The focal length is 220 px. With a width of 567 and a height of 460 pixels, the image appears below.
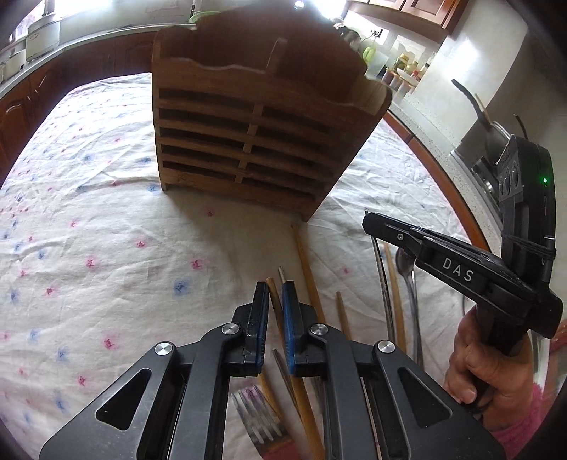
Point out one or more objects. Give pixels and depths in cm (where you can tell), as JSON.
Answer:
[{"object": "wooden chopstick", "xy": [274, 295]}, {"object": "cloth", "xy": [106, 230], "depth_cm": 13.9}]

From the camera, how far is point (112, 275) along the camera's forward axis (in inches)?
4.88

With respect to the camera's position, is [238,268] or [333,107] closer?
[333,107]

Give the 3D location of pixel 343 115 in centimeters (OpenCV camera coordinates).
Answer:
(4.3, -7.2, 11.6)

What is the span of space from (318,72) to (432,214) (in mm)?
303

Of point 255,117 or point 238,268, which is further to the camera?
point 238,268

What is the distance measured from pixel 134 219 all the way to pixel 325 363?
0.548 ft

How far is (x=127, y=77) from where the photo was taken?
0.907 feet

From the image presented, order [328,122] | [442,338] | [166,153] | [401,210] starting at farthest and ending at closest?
[401,210] > [442,338] > [166,153] > [328,122]

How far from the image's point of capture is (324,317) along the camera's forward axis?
155 mm

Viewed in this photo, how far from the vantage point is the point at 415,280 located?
20.8 cm

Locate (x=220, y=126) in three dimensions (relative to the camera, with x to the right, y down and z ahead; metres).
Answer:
(-0.034, -0.069, 0.128)

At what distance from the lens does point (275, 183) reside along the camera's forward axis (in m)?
0.167

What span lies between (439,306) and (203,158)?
0.296 metres

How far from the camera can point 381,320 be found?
16.9 centimetres

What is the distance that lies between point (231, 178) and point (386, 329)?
18.9 cm

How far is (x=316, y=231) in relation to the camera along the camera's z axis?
0.658 ft

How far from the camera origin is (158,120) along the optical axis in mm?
120
